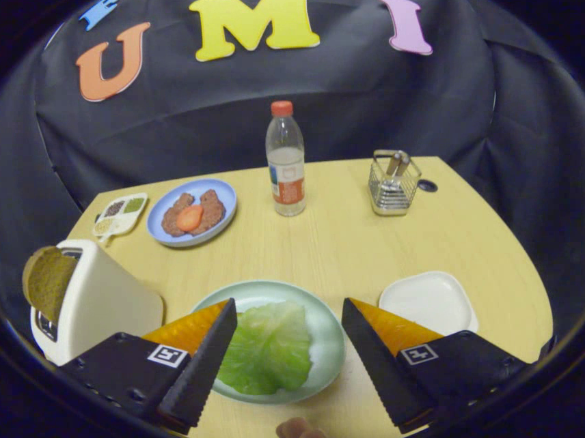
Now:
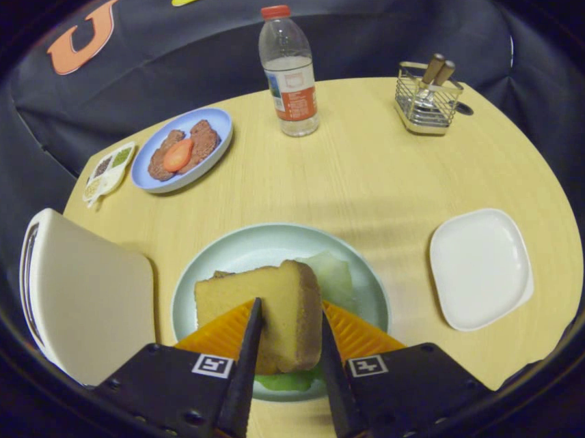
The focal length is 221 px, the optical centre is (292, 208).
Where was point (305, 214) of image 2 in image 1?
[287, 277]
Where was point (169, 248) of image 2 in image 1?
[178, 291]
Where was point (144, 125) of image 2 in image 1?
[156, 179]
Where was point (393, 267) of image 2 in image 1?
hidden
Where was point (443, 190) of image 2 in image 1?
[397, 260]
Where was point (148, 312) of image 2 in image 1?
hidden
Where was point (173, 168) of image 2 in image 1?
[185, 228]
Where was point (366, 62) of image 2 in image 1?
[353, 143]
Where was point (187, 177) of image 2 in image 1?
[198, 238]
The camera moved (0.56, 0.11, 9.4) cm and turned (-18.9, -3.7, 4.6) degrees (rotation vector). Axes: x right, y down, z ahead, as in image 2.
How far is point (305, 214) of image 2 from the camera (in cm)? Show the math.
In image 1: (287, 277)
Lens distortion: too large to triangulate
Depth ≈ 24.7 cm
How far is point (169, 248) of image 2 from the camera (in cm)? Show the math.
In image 1: (178, 291)
Lens distortion: too large to triangulate
Depth ≈ 24.9 cm
